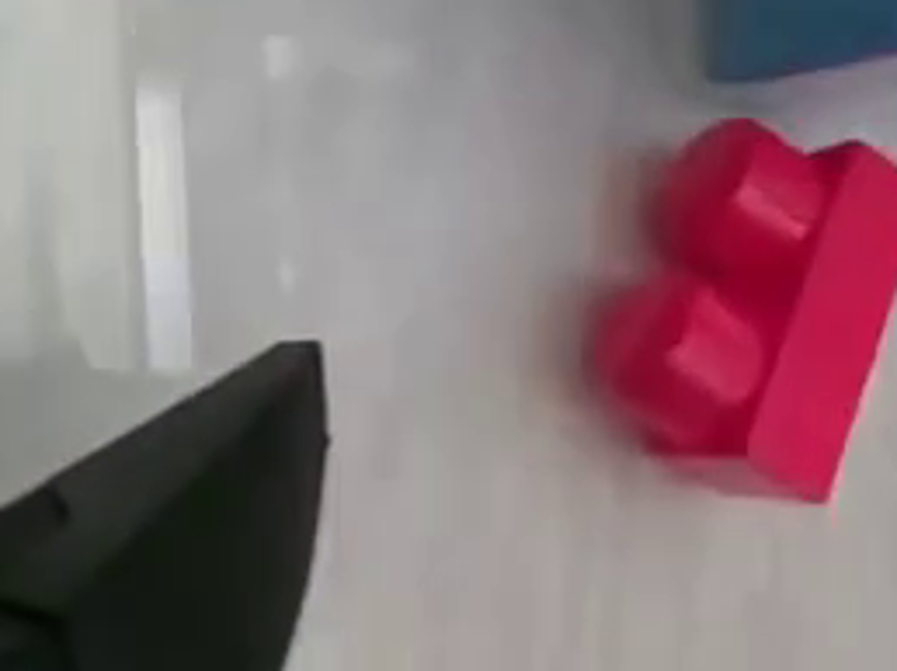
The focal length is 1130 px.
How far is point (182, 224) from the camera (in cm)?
16.9
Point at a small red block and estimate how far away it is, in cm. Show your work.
Pixel: (752, 300)
Endpoints: (694, 465), (798, 151)
Size in pixels = sqrt((798 - 694)^2 + (465 - 151)^2) = 331 px
True size: about 5.6 cm
Depth = focal length * true size / size in pixels = 1130 * 5.6 / 331 = 19.1 cm
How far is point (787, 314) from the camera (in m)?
0.187
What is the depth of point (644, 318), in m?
0.192
